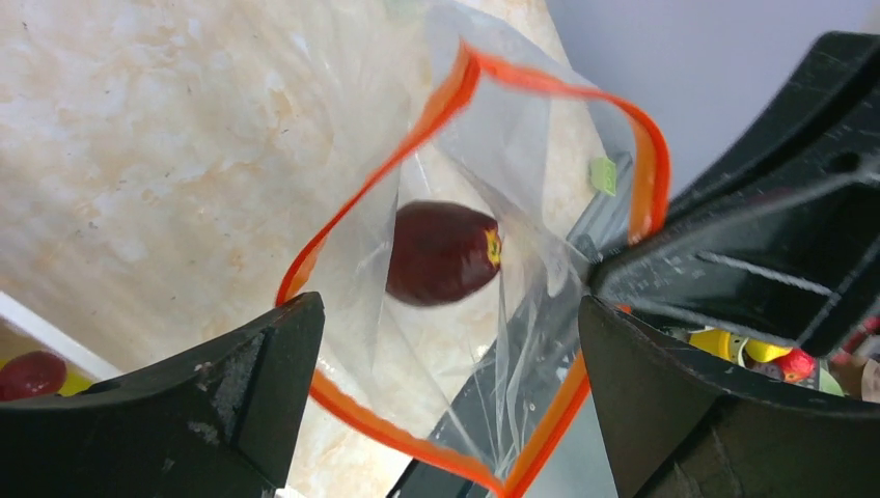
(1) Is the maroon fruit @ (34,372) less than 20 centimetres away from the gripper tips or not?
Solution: yes
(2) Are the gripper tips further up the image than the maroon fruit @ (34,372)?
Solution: yes
